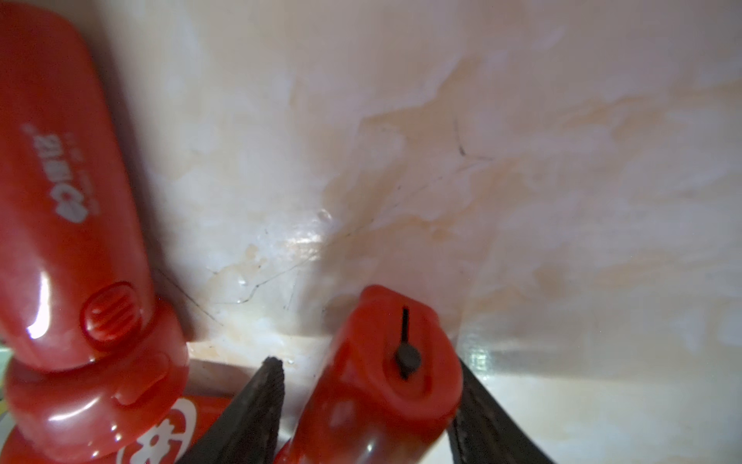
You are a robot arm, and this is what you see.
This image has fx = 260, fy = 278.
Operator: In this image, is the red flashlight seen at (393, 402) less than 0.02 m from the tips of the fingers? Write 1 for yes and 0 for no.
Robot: 0
